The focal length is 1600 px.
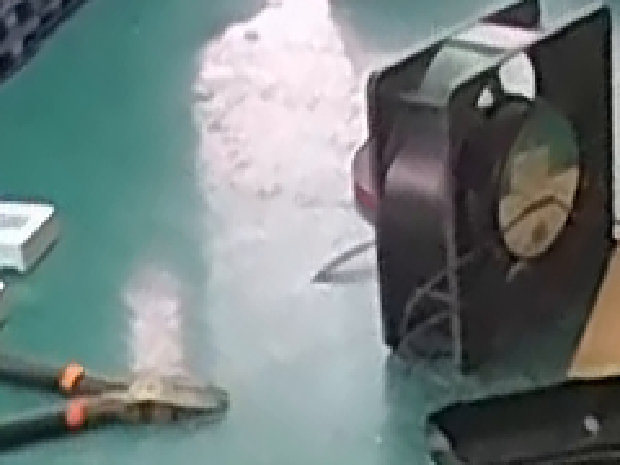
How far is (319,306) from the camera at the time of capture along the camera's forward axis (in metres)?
0.704

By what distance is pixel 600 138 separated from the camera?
2.296ft

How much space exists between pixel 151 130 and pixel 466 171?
12.89 inches

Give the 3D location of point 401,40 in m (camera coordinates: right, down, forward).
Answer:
(0.069, -0.145, 1.208)

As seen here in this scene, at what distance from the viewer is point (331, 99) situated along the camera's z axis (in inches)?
35.44

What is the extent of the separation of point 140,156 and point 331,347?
242 millimetres

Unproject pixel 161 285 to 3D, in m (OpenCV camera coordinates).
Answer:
(-0.067, 0.024, 0.720)

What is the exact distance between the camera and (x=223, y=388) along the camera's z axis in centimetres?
63.0

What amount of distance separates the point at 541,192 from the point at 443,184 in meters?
0.060

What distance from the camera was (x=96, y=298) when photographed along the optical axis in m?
0.722

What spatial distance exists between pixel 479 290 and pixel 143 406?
13.9 centimetres

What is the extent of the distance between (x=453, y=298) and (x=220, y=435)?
0.106 m

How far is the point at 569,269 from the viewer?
69.0cm

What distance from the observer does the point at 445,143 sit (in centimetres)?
60.7

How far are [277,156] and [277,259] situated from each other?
12.4 centimetres

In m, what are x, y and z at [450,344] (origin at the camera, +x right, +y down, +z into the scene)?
(0.055, 0.044, 0.640)

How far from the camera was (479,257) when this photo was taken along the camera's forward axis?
63.4cm

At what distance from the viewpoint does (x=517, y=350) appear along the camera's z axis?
2.127ft
